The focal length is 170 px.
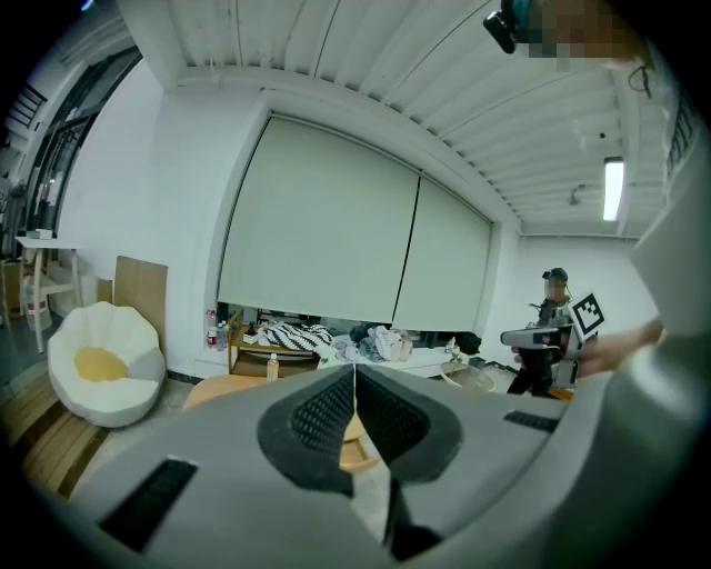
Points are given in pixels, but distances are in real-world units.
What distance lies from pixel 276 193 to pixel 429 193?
1.776 metres

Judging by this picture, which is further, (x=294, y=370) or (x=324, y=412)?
(x=294, y=370)

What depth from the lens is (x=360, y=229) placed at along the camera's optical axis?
161.4 cm

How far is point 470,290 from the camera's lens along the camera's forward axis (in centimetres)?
240.0

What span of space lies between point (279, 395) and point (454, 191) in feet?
9.217

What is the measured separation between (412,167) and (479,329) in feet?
8.936

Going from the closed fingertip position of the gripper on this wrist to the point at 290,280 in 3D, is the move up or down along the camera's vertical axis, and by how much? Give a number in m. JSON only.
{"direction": "up", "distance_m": 0.084}

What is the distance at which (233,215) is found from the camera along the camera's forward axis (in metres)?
1.189

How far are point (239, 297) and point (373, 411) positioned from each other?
61.94 inches

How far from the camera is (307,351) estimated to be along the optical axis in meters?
1.002

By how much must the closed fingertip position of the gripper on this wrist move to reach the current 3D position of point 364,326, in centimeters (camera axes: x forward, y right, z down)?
(193.5, 10.4, 47.0)

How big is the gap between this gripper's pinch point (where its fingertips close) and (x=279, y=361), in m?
1.371

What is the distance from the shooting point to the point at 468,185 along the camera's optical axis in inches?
70.97

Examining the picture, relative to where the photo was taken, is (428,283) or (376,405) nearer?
(376,405)

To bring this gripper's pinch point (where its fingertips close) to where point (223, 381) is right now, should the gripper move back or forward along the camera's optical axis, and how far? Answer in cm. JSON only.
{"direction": "forward", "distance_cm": 64.2}

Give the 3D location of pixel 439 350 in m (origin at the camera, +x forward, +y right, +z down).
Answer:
(2.279, 1.254, 1.003)

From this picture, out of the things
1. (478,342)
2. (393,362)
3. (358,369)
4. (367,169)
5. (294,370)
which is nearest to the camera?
(358,369)

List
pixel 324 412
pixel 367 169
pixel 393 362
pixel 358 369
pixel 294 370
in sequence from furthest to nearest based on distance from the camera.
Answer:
1. pixel 393 362
2. pixel 367 169
3. pixel 294 370
4. pixel 358 369
5. pixel 324 412

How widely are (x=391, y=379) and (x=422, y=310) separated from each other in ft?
7.002

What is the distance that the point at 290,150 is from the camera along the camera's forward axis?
4.160 ft

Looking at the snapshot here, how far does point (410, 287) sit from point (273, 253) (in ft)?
4.894

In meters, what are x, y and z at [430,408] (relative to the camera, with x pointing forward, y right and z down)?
(0.056, 0.030, 0.051)

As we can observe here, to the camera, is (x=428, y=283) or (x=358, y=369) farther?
(x=428, y=283)

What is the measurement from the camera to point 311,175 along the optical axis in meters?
1.375

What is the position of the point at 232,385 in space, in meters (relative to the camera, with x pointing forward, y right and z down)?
(0.759, -0.715, 0.588)

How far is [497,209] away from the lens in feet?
7.004

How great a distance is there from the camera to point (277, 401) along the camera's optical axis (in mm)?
60
